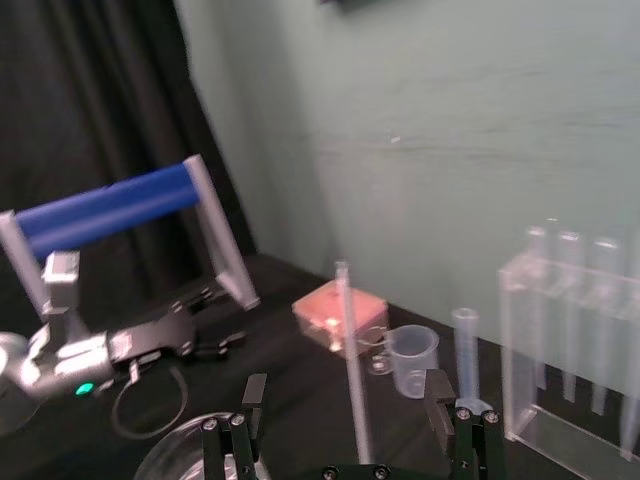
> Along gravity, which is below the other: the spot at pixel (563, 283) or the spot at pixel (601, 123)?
The spot at pixel (563, 283) is lower.
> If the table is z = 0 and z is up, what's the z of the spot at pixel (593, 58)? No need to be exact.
Its height is 293 millimetres.
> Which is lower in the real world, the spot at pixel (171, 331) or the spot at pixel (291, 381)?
The spot at pixel (291, 381) is lower.
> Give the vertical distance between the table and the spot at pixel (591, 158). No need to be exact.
Its height is 159 millimetres.
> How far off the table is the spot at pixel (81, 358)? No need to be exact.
It's 138 millimetres up.
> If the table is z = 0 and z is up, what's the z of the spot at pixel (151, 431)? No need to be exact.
It's 0 millimetres up.
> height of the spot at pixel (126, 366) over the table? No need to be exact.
Its height is 104 millimetres.
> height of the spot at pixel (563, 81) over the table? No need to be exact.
Its height is 269 millimetres.
